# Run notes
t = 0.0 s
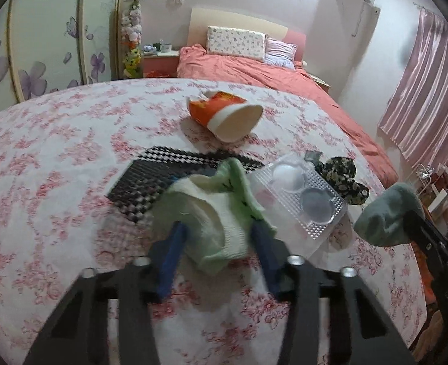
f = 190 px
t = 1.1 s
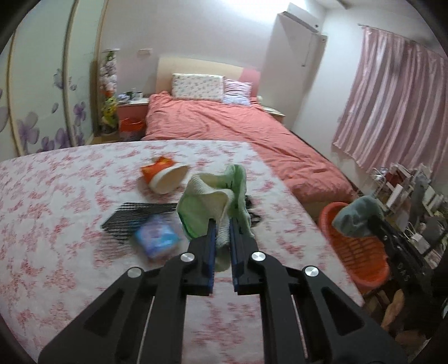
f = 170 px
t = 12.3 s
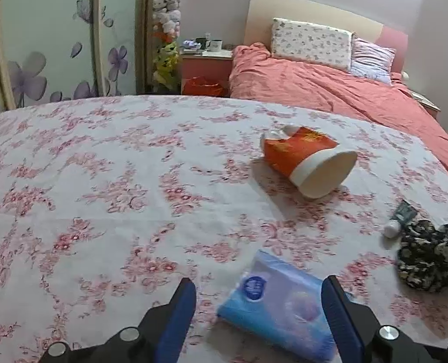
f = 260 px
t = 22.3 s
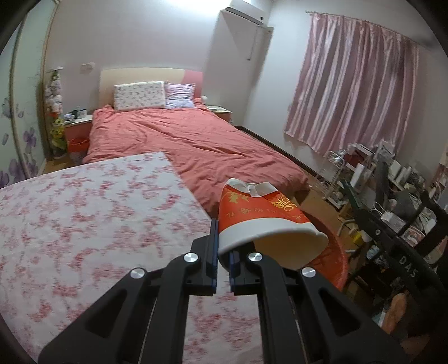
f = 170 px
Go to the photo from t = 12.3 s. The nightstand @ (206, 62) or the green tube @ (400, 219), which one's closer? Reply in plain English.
Comparing the green tube @ (400, 219) and the nightstand @ (206, 62), the smaller distance from the camera belongs to the green tube.
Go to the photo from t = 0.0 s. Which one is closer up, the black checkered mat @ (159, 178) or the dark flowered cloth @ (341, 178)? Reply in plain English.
From the camera's viewpoint, the closer of the black checkered mat @ (159, 178) and the dark flowered cloth @ (341, 178) is the black checkered mat.
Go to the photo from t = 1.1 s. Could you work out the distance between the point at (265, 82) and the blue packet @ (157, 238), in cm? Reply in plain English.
A string stretched from the point at (265, 82) to the blue packet @ (157, 238) would measure 277.9 centimeters.
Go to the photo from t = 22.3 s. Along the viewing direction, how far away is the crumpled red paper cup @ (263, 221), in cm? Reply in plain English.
The crumpled red paper cup @ (263, 221) appears at a camera distance of 10.0 centimeters.
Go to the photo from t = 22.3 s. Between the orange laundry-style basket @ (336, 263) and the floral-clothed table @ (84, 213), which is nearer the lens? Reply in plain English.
Of the floral-clothed table @ (84, 213) and the orange laundry-style basket @ (336, 263), the one in front from the camera's view is the floral-clothed table.
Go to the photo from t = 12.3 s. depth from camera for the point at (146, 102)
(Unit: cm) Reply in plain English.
The camera's distance to the point at (146, 102) comes out to 39.8 centimeters.
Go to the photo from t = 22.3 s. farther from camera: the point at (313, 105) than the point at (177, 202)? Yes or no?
Yes
